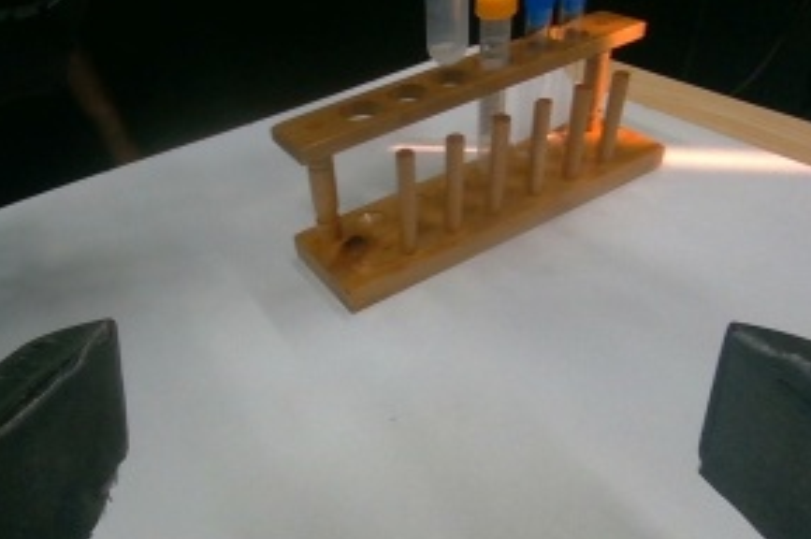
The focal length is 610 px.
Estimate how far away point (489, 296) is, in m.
0.324
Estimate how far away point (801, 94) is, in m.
1.325
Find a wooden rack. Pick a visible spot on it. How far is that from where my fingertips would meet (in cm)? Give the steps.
Where the fingertips would meet: at (397, 346), depth ≈ 11.2 cm
Wooden rack: at (374, 248), depth ≈ 34.4 cm
Forward = object depth - fingertip depth = 34.4 - 11.2 = 23.2 cm
Right of the fingertips ≈ 0.5 cm
Down from the fingertips ≈ -4.2 cm
Total distance = sqrt(forward^2 + right^2 + down^2) = sqrt(23.2^2 + 0.5^2 + (-4.2)^2) = 23.6 cm
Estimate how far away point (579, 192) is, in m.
0.368
